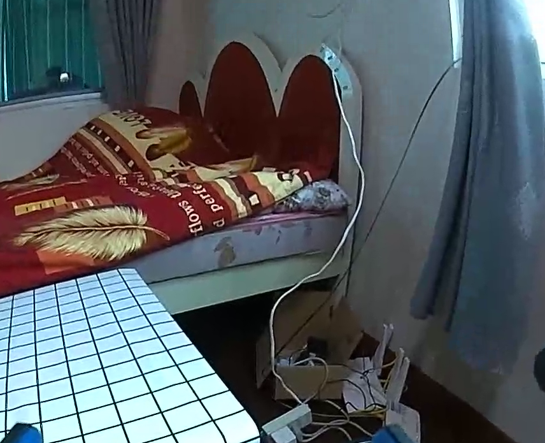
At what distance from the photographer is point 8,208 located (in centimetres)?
98.4

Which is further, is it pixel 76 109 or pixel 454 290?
pixel 76 109

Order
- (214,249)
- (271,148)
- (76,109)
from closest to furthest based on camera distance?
1. (214,249)
2. (271,148)
3. (76,109)

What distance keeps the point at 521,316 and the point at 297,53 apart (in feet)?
3.718

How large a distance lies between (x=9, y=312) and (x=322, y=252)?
87.2cm

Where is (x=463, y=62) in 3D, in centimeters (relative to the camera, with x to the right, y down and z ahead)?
(41.4, -35.9, 72.1)

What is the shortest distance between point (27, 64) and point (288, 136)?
1.667 meters

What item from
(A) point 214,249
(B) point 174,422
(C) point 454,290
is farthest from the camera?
(A) point 214,249

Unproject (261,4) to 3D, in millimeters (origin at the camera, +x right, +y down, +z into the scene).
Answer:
(-2, -939, 1488)

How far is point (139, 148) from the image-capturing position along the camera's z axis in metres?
1.568

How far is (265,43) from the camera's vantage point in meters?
1.510

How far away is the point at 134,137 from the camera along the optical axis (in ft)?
5.240

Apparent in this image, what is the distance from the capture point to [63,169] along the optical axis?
1673 millimetres

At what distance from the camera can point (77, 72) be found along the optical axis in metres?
2.070

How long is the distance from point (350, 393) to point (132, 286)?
2.255 feet

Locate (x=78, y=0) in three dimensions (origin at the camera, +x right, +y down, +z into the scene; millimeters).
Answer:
(-1088, -1471, 1956)

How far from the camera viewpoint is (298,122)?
1341 mm

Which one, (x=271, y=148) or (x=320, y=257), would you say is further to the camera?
(x=271, y=148)

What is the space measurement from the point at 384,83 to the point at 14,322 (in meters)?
1.108

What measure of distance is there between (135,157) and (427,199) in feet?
3.734

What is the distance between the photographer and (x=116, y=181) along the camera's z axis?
3.998 feet

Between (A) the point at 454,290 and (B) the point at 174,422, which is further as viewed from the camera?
(A) the point at 454,290

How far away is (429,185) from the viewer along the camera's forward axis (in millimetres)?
1006
